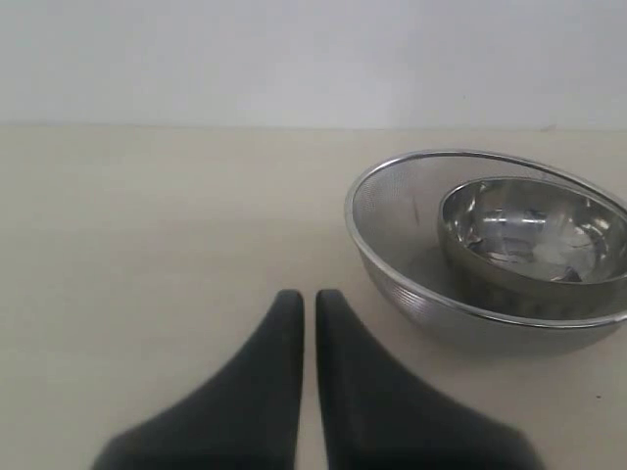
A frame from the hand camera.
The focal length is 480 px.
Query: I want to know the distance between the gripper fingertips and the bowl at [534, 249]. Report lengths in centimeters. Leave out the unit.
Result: 28.1
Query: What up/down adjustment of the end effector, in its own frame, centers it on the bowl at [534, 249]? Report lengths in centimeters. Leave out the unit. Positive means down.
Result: 7.6
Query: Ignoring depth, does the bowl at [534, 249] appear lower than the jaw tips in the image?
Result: no
